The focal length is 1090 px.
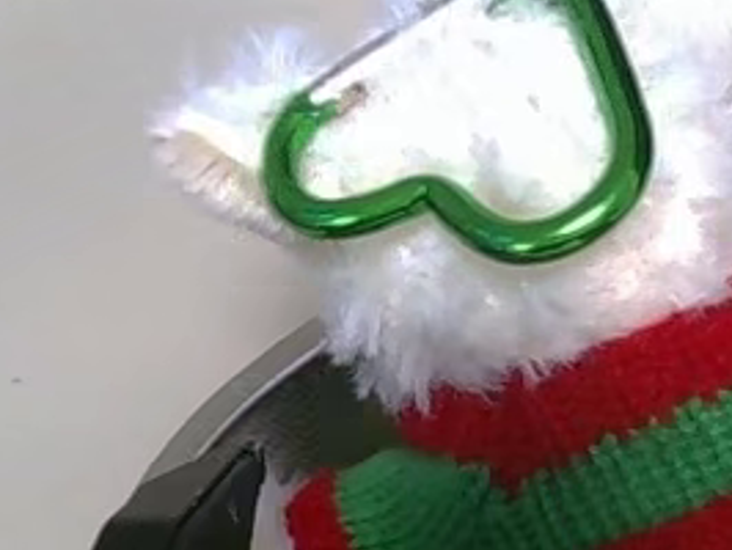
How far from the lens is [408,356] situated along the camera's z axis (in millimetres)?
119

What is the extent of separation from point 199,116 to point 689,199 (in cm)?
5.6

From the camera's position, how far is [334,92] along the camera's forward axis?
0.120 metres

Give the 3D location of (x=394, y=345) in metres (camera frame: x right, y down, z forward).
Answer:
(0.003, 0.008, 0.119)

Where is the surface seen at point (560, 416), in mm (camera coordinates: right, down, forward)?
(20, 15, 112)

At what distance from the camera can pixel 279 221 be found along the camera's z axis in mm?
119

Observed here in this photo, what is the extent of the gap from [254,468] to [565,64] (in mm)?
53

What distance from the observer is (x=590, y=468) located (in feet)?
0.359

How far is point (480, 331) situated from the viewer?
0.378 feet

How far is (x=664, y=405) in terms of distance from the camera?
0.356 feet

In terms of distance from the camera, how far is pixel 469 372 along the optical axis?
11.7cm

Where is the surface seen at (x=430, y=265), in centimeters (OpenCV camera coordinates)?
(0.7, -0.1, 11.5)

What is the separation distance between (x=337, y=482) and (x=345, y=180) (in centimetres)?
3.5

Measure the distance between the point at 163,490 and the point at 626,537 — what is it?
4.6 cm

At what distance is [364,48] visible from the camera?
4.82 inches

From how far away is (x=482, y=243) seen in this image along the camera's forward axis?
109 mm
